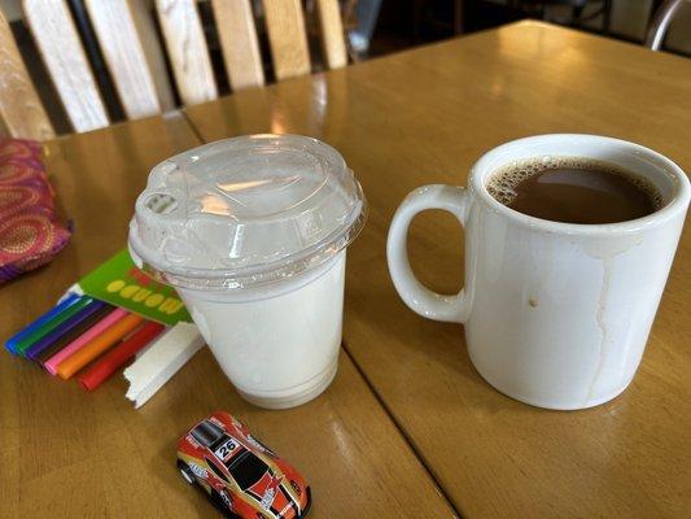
**which of the pink marker seen at (83,339) and the clear plastic cup seen at (257,254) does the camera see from farther away**
pink marker

**Given the green marker seen at (49,326) and the white ceramic mug seen at (551,278), return the one closer to the camera.**
white ceramic mug

**Does a 0.04 m opening suffice to grasp the clear plastic cup seen at (257,254) across its width? Answer yes or no.**
no

**How much distance separates the camera from the orange marker seen at (97,345), in m? Leave out the unit.**
0.453

